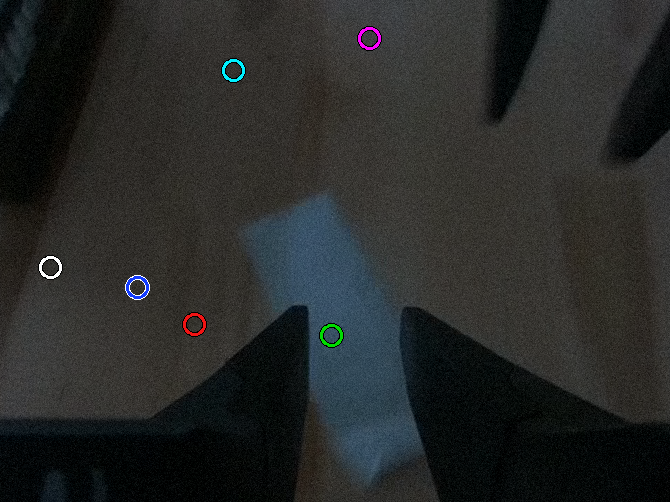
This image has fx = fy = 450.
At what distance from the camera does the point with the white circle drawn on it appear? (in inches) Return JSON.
{"estimate_in": 5.6}
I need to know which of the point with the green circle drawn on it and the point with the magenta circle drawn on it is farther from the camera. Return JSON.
{"estimate": "point with the magenta circle drawn on it"}
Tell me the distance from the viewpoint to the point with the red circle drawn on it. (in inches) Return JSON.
{"estimate_in": 5.3}
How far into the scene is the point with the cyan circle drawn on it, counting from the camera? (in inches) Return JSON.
{"estimate_in": 7.0}
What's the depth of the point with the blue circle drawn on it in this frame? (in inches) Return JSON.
{"estimate_in": 5.5}
